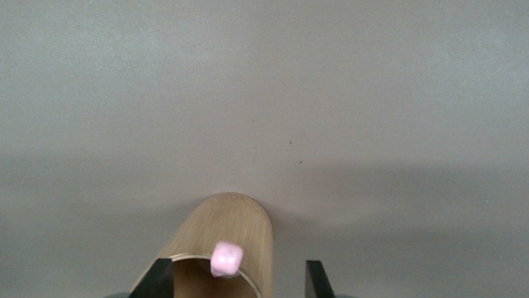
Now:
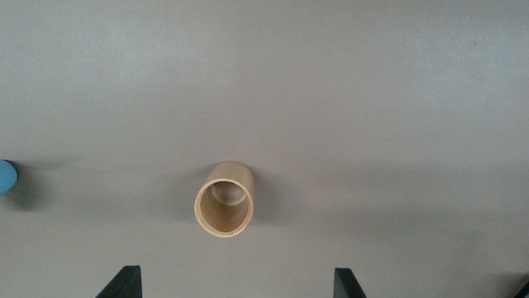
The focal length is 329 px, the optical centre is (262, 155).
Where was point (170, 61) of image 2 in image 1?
[126, 7]
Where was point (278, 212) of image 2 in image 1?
hidden
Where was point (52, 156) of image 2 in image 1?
out of view
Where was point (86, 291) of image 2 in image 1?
out of view
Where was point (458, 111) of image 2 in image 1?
out of view
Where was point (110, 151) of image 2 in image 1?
[20, 179]
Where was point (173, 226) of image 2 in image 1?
out of view
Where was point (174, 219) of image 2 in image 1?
out of view
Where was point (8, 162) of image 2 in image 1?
out of view
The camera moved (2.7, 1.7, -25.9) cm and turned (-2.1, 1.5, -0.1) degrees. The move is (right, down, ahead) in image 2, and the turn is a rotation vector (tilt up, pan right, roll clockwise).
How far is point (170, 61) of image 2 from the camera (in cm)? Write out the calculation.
Match in image 1: (126, 7)
Lens distortion: small
Corrected for the turn = (126, 7) rotated by (2.1, -1.5, 0.1) degrees = (114, -10)
Disparity in y = -10 - 61 = -71 px
Pixels from centre = -10 - 155 = -165 px
Depth = (focal length * move down - pixels from centre * move ahead) / disparity = (329 * 1.7 - (-165) * (-25.9)) / (-71) = (559.3 - 4273.5) / (-71) = -3714.2 / (-71) = 52.3 cm
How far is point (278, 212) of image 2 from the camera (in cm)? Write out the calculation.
Match in image 1: hidden, so can't triangulate
Depth ~ 57.1 cm
